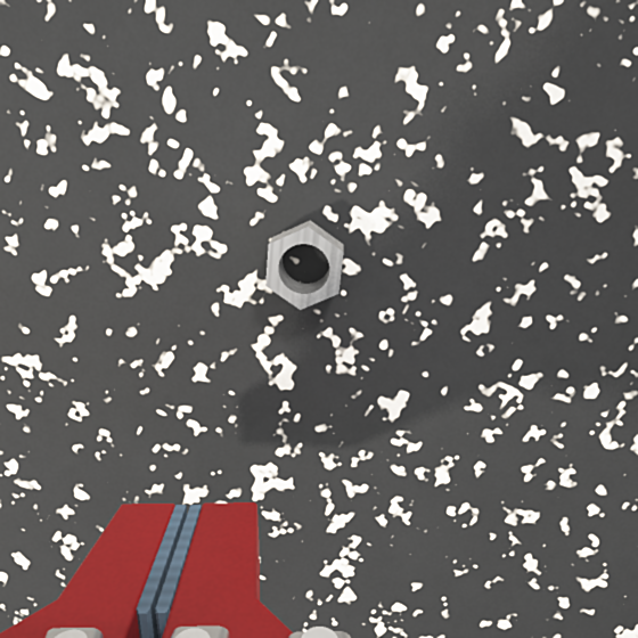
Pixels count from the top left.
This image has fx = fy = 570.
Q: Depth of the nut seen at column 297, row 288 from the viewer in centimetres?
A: 10.2 cm
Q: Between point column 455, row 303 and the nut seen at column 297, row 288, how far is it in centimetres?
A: 2.9 cm
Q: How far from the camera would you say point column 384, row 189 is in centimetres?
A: 10.0 cm
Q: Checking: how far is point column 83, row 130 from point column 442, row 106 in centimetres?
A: 6.2 cm
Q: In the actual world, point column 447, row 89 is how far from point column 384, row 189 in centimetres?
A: 1.9 cm
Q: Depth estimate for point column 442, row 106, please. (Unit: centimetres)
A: 9.6 cm
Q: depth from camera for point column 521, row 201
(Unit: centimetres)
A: 10.0 cm
